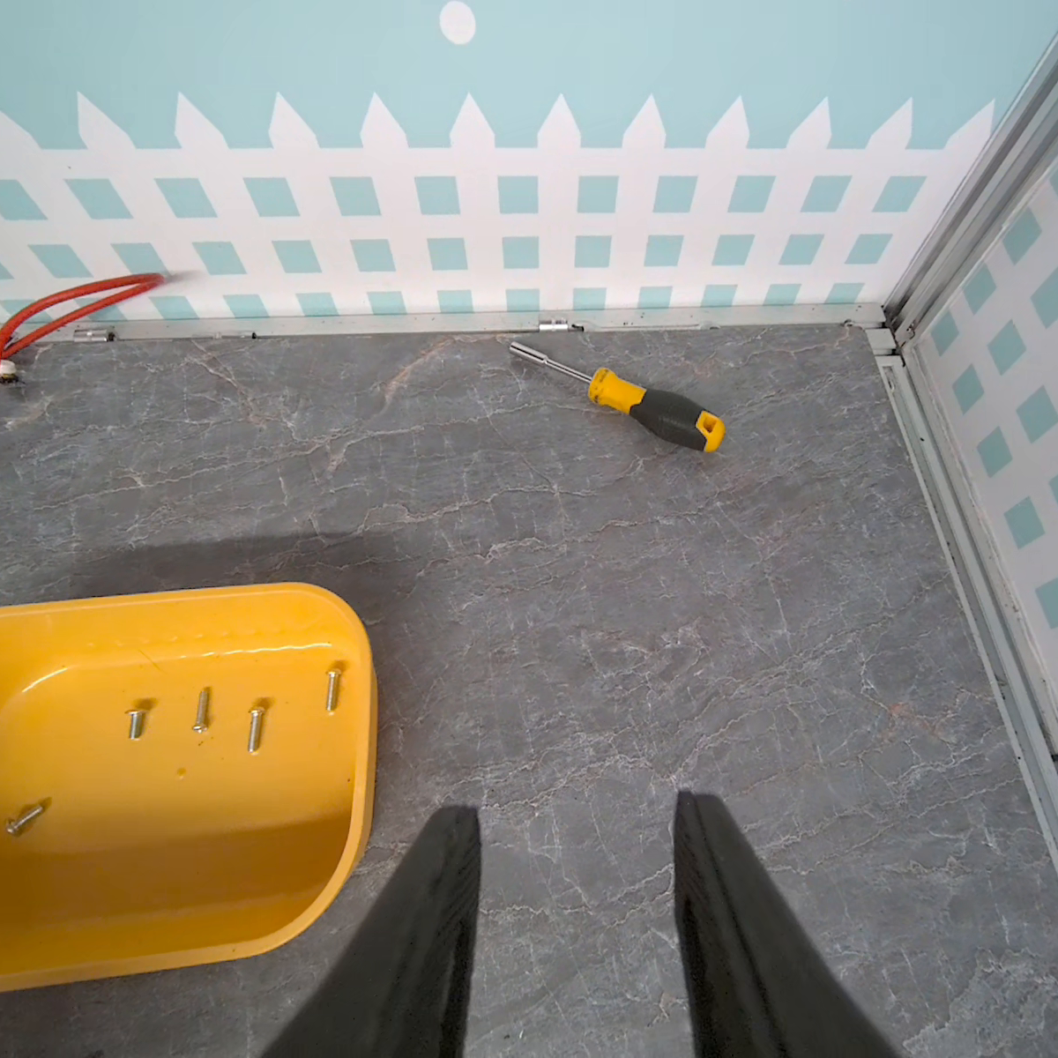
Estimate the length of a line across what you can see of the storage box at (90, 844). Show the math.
True size ≈ 17.8 cm
Opposite edges: (59, 602), (107, 977)
Apparent size = sqrt((107 - 59)^2 + (977 - 602)^2) = 378 px
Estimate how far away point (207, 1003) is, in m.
0.307
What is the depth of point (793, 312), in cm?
55.4
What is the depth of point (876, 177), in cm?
47.7
